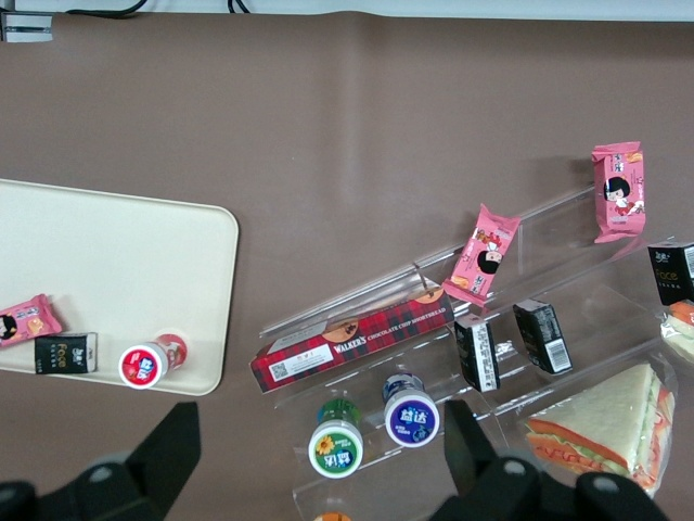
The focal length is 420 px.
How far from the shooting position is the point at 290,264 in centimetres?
58.7

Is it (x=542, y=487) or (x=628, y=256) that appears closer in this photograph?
(x=542, y=487)

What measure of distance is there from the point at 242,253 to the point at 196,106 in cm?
21.6

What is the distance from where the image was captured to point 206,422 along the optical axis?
1.940 feet

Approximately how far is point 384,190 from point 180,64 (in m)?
0.337

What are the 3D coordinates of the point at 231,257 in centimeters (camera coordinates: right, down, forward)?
(-16.8, -0.5, 58.5)

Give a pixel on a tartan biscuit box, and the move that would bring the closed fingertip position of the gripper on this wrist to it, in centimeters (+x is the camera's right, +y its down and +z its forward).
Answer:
(354, 343), offset (1.2, 4.0, 32.1)

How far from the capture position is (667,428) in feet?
1.274

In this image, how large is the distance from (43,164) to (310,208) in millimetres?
384

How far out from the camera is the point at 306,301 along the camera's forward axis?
0.587 metres

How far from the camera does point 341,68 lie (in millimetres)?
581

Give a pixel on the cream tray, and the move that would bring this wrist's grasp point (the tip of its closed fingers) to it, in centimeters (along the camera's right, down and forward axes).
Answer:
(103,255), offset (-34.1, -6.1, 43.2)

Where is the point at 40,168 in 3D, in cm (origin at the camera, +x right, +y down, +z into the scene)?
(-44.1, -13.1, 58.6)

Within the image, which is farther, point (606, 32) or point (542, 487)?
point (606, 32)

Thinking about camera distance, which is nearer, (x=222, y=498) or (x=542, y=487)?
(x=542, y=487)

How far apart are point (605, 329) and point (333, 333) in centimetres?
38.8

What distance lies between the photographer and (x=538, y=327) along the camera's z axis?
442mm

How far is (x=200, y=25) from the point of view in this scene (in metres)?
0.582

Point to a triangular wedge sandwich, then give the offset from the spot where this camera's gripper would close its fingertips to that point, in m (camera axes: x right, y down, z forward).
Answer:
(607, 428), offset (0.234, 0.093, 0.207)

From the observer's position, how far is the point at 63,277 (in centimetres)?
58.8
